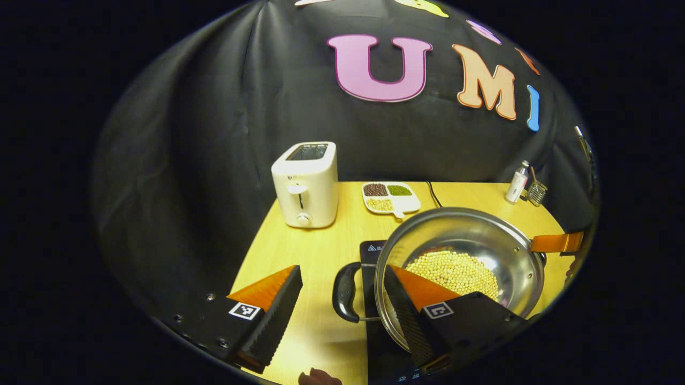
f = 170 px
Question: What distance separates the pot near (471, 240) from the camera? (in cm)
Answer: 20.7

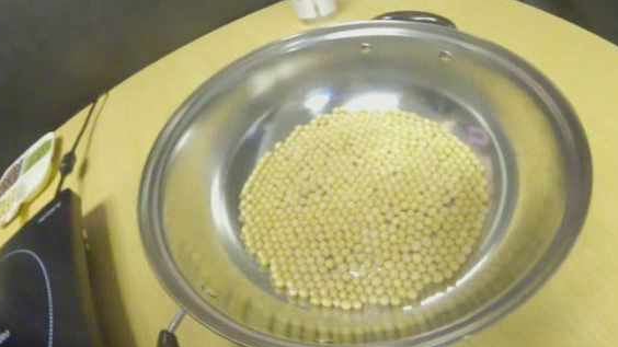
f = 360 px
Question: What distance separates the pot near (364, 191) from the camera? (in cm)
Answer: 24.1

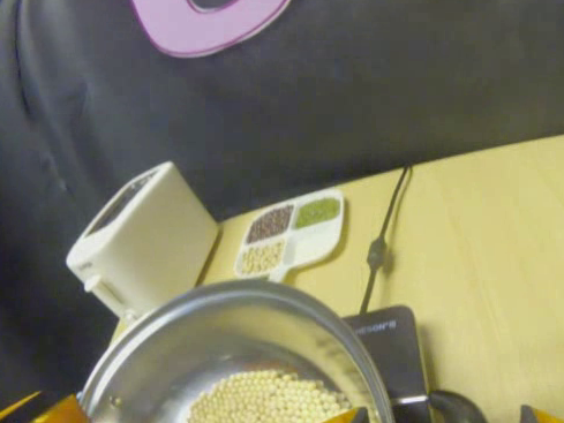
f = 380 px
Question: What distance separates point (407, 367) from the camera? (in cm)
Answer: 21.3

